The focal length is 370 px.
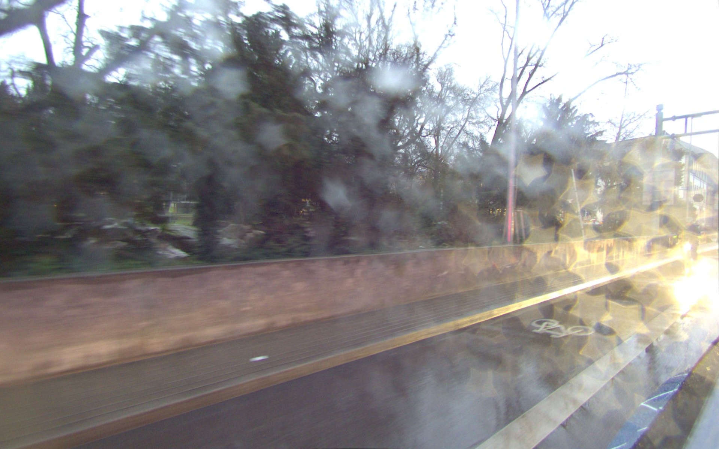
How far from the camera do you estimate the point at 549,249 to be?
9.52 m

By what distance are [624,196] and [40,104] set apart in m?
30.7

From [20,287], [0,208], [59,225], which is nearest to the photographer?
[20,287]

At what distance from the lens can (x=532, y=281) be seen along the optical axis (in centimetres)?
844

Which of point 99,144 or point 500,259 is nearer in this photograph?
point 99,144

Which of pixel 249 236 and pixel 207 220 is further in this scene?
pixel 207 220

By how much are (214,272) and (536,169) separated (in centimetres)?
1504

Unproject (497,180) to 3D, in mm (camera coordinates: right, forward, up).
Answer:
(6645, 17310, 1770)

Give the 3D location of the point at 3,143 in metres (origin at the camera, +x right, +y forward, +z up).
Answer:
(-3.44, 3.64, 0.72)

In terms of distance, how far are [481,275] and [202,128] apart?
574cm

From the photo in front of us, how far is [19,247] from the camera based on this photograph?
422 cm

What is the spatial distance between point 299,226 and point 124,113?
10.1 feet

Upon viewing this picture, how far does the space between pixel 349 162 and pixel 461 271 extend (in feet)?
9.64

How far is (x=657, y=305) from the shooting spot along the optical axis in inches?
790

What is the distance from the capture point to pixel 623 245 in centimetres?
1380

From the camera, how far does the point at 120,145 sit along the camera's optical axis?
552cm

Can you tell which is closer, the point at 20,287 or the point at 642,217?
the point at 20,287

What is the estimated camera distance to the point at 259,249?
604 centimetres

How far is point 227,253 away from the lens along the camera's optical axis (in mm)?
6390

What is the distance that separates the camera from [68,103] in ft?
17.7

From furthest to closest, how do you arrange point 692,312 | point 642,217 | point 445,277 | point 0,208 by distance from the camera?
1. point 642,217
2. point 692,312
3. point 445,277
4. point 0,208

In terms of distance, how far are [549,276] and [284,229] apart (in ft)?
22.0

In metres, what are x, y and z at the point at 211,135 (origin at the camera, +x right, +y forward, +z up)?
(-2.25, 5.81, 1.28)
